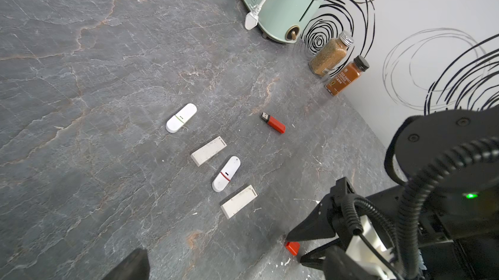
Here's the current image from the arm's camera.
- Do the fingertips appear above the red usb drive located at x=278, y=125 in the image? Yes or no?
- No.
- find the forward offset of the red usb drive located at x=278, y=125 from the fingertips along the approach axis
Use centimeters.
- Estimated 29 centimeters.
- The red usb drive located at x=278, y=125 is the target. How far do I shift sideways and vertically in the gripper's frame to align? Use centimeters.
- Move the gripper 8 centimeters right and 6 centimeters down.
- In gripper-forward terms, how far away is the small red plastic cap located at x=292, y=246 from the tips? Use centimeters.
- Around 12 centimeters to go.
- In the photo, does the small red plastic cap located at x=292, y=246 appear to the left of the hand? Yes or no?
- no
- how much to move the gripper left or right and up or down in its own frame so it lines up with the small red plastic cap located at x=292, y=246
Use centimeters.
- Shift 8 centimeters right and 15 centimeters down.
